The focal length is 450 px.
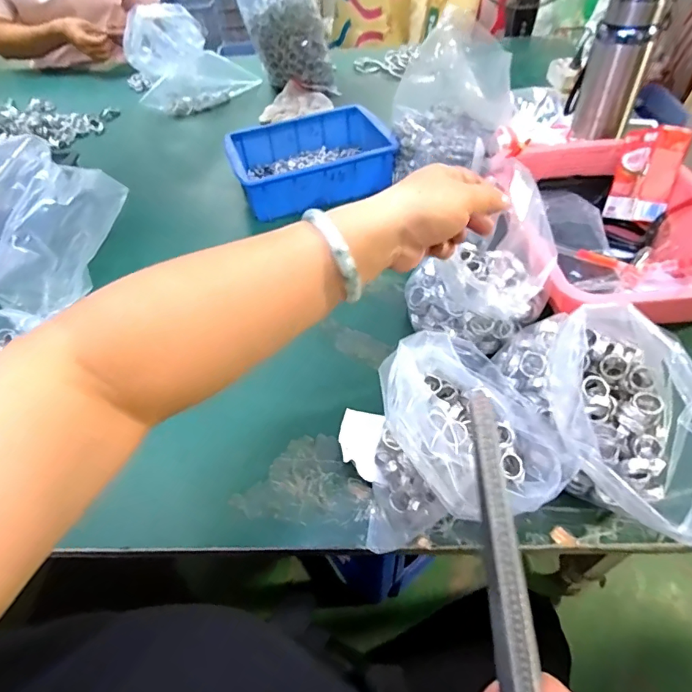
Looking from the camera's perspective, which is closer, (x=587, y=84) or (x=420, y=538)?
(x=420, y=538)

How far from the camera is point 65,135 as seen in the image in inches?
35.27

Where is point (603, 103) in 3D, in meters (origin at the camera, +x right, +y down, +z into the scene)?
(0.348, -0.329, 0.610)

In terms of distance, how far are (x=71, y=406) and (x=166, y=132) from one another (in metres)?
0.915

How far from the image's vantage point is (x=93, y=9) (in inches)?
44.87

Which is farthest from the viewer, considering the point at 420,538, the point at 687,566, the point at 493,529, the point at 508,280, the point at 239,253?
the point at 687,566

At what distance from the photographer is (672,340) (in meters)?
0.329

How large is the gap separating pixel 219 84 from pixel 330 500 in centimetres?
96.0

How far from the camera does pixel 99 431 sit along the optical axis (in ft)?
0.743

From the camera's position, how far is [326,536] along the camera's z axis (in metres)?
0.378

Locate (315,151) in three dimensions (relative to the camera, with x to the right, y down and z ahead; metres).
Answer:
(-0.052, -0.336, 0.775)

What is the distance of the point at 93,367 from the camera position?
22.6 cm

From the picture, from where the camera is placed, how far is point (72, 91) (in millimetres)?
1065

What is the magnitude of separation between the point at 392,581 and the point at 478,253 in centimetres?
75.0

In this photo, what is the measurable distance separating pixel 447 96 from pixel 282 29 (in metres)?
0.419

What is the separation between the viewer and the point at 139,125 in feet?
3.088

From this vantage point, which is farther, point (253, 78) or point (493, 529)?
point (253, 78)

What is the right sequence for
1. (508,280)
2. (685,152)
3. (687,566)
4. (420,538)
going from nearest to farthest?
(420,538) < (508,280) < (685,152) < (687,566)

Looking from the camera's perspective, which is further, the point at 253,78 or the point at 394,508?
the point at 253,78

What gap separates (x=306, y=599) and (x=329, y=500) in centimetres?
74.4

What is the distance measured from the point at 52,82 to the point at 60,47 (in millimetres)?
88

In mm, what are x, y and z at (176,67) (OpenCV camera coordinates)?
(-353, -580, 937)

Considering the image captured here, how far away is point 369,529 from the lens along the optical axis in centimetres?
37.4
